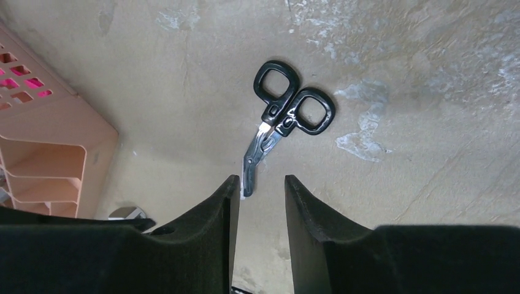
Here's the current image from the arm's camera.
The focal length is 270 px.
- Measure the sideways offset of the scissors from the jaws. Measure in centimeters.
- About 1.5 cm right, I think.
- gripper pushed 8.1 cm where it points... still short of the scissors? (yes/no)
- no
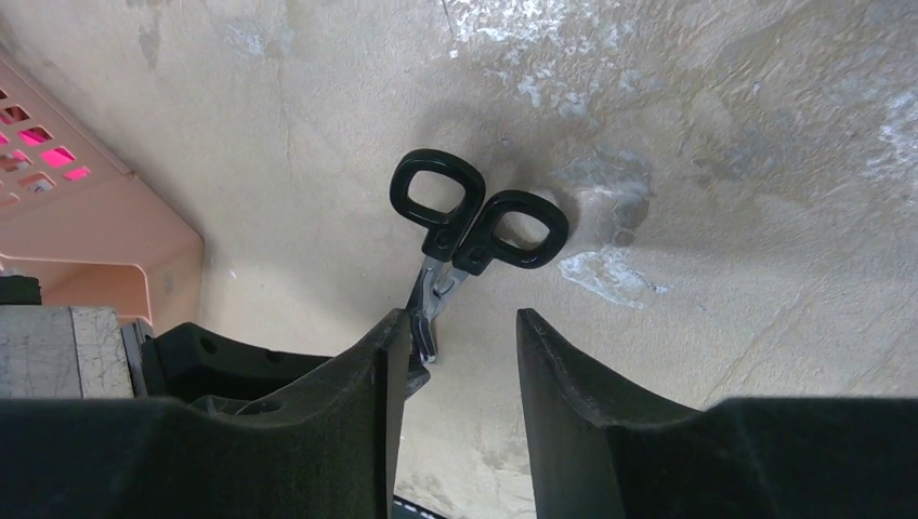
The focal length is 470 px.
- Measure the sideways offset of the scissors from the jaws. Measure in centimeters.
- About 0.1 cm left, I think.
- gripper pushed 2 cm where it points... still short of the scissors? (yes/no)
- yes
